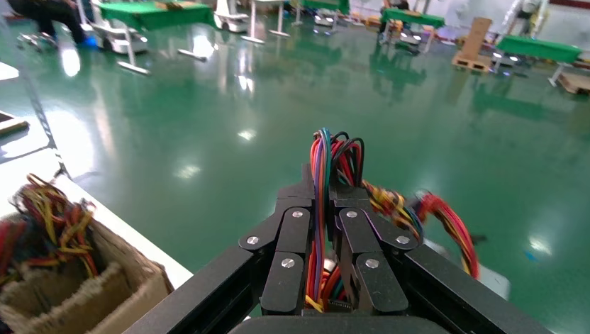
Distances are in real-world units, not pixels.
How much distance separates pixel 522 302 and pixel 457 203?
787mm

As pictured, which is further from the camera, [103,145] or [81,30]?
[81,30]

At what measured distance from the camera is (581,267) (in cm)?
180.5

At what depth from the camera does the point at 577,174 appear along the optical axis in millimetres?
2741

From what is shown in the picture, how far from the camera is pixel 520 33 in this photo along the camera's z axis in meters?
5.673

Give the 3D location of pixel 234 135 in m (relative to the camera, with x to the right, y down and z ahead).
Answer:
(-0.525, -0.269, 2.694)

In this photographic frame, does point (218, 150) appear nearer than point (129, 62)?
Yes

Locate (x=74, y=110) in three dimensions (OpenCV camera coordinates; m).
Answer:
(-1.971, -0.499, 2.763)

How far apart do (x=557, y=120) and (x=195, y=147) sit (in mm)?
4390

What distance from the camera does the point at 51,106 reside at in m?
2.784

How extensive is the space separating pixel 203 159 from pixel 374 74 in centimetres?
325.1

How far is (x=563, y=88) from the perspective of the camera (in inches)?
202.72

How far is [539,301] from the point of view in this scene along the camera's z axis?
5.160ft

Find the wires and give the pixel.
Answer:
(324, 159)

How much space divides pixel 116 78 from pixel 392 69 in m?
3.928

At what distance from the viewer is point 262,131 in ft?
9.233

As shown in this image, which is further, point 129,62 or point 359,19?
point 359,19

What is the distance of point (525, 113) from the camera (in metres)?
3.939
